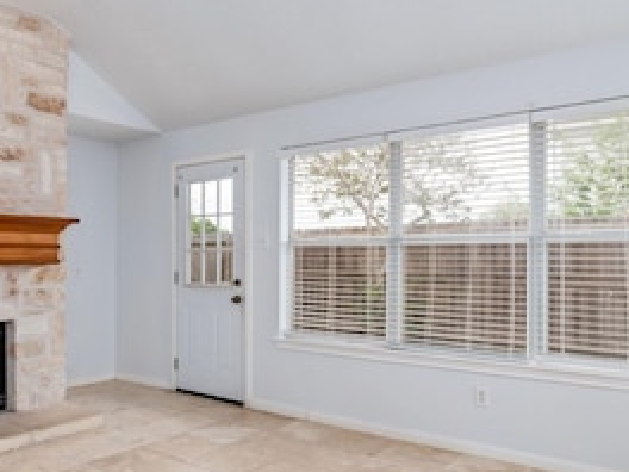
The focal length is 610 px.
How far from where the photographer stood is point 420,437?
4.21 metres

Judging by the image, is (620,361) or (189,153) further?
(189,153)

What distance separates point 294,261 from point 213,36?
5.94 feet

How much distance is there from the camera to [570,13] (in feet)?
11.5

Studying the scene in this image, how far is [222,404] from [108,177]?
2.53m

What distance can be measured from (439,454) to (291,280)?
1.70 metres

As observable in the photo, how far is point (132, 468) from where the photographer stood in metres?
3.43

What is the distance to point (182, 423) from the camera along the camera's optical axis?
14.6ft

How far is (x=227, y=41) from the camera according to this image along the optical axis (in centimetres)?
422

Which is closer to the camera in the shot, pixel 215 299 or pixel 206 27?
pixel 206 27

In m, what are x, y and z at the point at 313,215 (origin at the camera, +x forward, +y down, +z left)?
(4.82, -0.15, 0.05)

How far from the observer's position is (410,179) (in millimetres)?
4364

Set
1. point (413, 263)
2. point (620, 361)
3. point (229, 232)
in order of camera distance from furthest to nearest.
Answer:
point (229, 232) → point (413, 263) → point (620, 361)

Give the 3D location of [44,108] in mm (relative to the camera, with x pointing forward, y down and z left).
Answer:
(4231, -923, 1977)

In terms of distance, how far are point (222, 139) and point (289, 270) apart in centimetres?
129

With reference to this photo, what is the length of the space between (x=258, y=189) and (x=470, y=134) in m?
1.74

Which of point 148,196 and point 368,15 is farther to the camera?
point 148,196

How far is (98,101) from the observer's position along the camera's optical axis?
4998 mm

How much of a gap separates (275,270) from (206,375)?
121 centimetres

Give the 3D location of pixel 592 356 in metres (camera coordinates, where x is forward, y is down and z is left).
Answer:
(3.75, 0.69, -1.54)

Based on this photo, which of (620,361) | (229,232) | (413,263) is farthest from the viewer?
(229,232)

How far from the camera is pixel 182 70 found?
15.2 ft

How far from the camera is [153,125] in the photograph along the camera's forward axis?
5469mm
